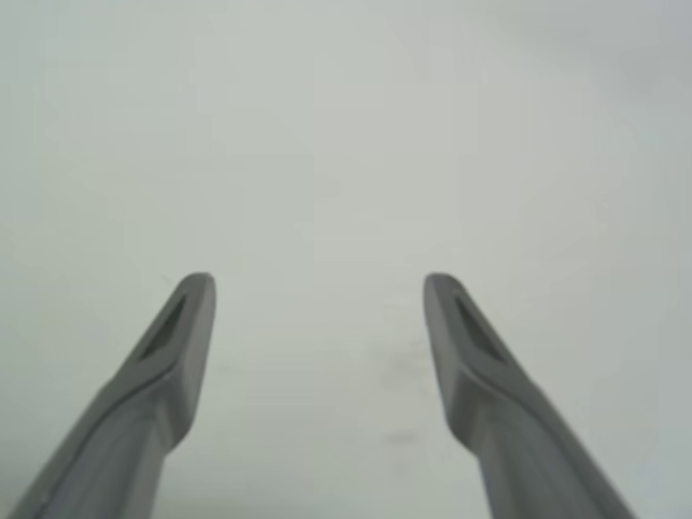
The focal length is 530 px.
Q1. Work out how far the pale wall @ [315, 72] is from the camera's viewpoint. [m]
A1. 0.467 meters

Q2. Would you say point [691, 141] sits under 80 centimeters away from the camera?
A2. Yes

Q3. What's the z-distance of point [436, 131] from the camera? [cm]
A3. 50.4 centimeters

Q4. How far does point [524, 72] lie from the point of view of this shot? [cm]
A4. 50.5 centimeters

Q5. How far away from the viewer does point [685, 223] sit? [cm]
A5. 58.9 centimeters

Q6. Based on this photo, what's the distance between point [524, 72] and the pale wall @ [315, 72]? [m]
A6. 0.199 meters

